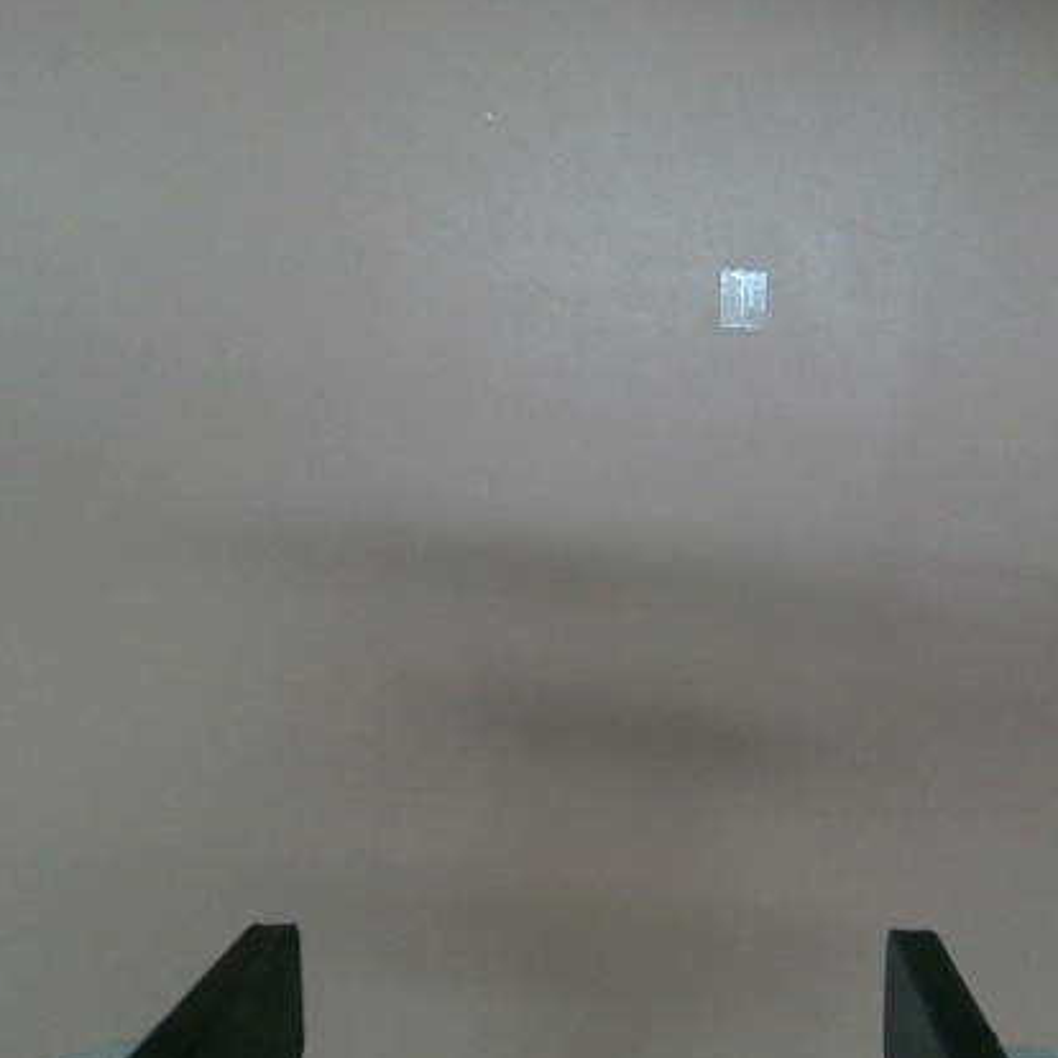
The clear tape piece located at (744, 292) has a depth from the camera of twenty-one inches.
